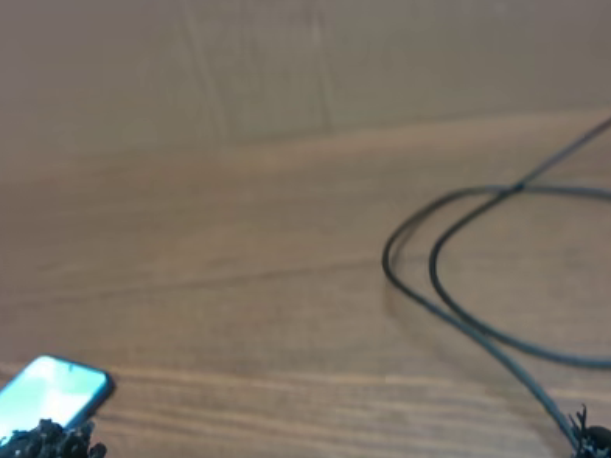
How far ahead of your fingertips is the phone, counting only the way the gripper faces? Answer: 7 inches
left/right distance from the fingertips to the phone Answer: 7 inches to the left
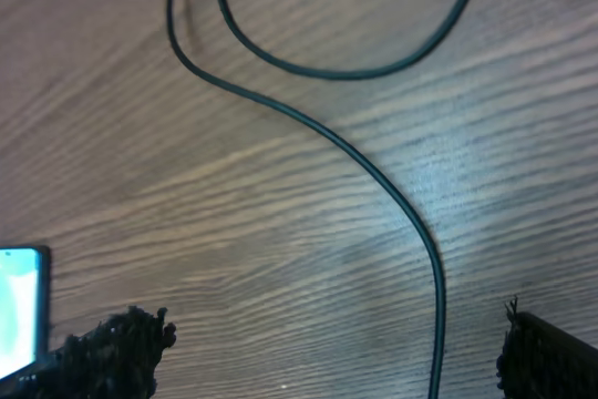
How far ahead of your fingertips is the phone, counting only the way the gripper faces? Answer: 6 inches
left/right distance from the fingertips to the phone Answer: 10 inches to the left
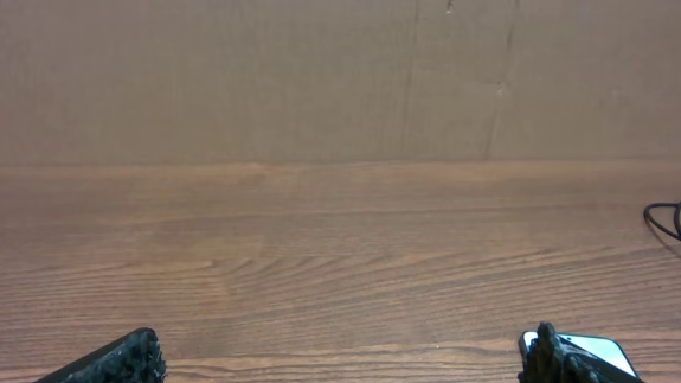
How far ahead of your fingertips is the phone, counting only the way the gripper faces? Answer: 6 inches
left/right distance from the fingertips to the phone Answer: 8 inches to the right
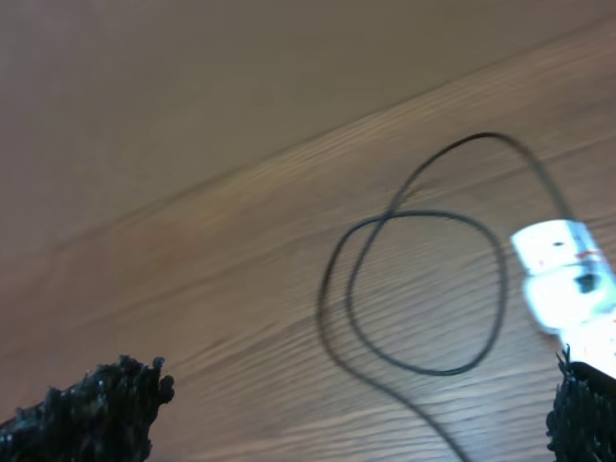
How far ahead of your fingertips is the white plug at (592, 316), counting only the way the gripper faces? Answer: 8 inches
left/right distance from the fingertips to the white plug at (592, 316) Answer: 7 inches to the right
